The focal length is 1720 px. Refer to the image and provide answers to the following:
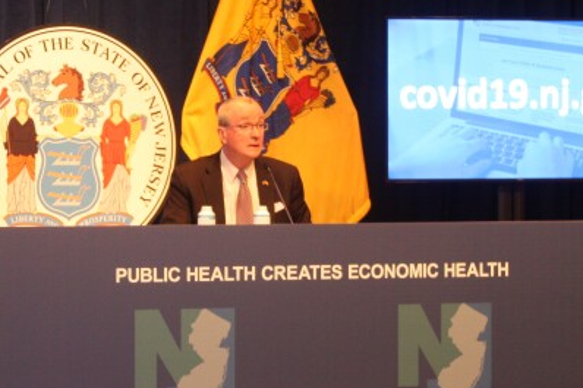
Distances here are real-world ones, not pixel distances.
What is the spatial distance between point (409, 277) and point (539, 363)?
613 millimetres

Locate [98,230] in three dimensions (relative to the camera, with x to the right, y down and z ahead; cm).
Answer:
(-69, 13, 612)

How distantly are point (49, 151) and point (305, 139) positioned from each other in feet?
4.38

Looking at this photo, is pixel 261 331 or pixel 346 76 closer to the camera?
pixel 261 331

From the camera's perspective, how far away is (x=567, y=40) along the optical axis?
27.5ft

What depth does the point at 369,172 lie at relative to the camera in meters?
8.71

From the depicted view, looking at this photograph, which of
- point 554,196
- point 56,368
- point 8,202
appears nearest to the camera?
point 56,368

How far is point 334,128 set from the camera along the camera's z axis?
8354mm

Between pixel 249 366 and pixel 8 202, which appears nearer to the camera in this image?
pixel 249 366

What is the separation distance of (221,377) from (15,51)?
215 centimetres

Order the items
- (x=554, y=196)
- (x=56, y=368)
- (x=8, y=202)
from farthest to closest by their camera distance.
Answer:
(x=554, y=196), (x=8, y=202), (x=56, y=368)

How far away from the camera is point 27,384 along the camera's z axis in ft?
19.8

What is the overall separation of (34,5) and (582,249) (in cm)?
302

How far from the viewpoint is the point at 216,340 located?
6.14 metres

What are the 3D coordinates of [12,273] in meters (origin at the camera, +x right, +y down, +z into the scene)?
(-0.98, 0.28, 6.05)

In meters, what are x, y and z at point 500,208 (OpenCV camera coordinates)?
(1.02, 0.07, 8.45)

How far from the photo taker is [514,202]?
8488mm

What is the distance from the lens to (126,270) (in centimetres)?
610

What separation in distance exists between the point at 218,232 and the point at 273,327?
1.30ft

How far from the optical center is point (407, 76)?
26.9 feet

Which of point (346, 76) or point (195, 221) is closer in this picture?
point (195, 221)

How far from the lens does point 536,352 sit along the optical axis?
21.2ft

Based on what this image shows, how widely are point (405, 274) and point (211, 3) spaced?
8.39 feet
